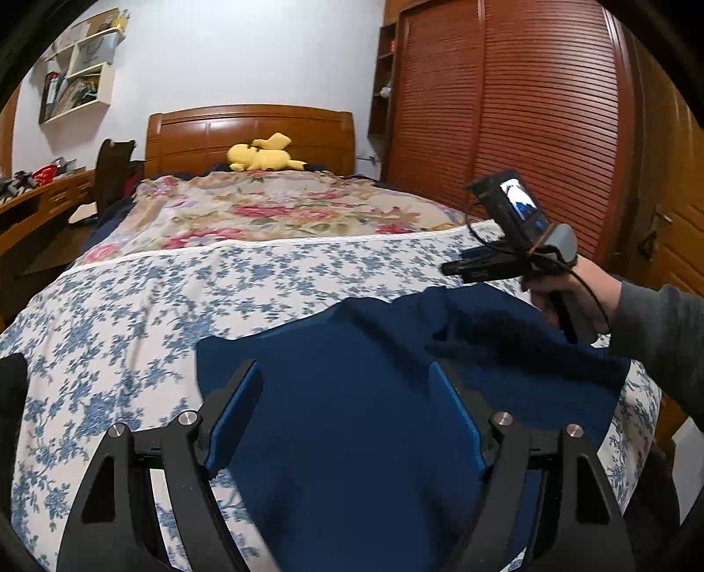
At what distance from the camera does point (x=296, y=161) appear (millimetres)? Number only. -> 1400
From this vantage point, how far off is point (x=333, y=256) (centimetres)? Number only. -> 55
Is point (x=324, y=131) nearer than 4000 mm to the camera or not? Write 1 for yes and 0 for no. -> 1
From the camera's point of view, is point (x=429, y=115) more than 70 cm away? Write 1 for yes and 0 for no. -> 1
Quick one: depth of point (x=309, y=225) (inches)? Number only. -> 29
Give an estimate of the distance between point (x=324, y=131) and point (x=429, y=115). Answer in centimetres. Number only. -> 74
